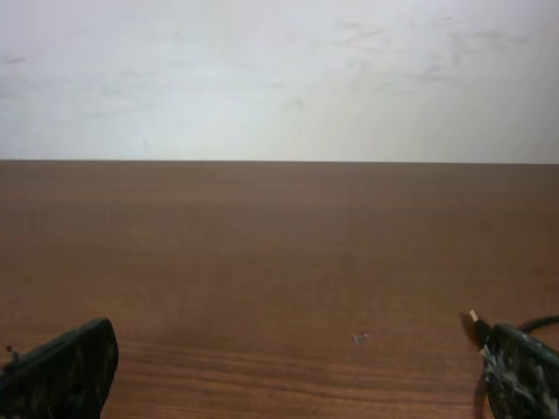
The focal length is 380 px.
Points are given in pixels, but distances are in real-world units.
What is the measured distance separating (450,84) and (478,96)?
46 millimetres

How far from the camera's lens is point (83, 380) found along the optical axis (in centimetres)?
8.3

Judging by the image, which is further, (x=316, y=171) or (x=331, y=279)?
(x=316, y=171)

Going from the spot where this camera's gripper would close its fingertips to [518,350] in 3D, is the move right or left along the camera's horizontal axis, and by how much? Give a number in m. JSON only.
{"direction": "right", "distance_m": 0.046}

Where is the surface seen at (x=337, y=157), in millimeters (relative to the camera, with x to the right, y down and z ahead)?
(96, -86, 621)

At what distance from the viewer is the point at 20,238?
48.3 centimetres

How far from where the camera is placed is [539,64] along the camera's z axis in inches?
19.91

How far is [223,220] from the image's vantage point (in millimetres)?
487

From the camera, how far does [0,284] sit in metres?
0.404

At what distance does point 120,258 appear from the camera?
43.0cm

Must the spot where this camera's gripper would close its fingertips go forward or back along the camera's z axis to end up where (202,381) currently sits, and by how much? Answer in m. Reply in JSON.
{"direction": "forward", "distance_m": 0.191}

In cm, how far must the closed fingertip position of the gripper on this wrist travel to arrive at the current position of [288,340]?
22.9

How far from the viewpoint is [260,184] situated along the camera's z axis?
57.2cm

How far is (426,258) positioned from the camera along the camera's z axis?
0.392 m

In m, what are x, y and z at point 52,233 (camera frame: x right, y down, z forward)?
(-0.283, 0.030, 0.489)

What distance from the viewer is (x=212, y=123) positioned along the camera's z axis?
626mm

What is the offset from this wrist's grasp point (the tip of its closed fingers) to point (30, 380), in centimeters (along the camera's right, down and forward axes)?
(-4.9, -0.5, -2.7)

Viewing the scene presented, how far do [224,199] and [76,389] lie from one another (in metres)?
0.461

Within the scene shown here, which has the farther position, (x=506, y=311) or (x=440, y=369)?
(x=506, y=311)

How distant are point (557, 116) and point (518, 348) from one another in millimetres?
608

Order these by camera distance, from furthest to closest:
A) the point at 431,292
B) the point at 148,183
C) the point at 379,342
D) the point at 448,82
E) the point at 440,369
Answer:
the point at 148,183 → the point at 448,82 → the point at 431,292 → the point at 379,342 → the point at 440,369

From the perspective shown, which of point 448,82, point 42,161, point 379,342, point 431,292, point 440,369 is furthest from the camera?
point 42,161

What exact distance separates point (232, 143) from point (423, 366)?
464 millimetres

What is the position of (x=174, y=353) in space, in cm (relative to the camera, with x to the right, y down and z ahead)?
(-8.5, 11.6, 31.0)

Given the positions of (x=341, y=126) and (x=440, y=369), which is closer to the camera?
(x=440, y=369)

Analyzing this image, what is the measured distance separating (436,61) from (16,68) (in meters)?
0.656

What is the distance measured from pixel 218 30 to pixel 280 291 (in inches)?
15.67
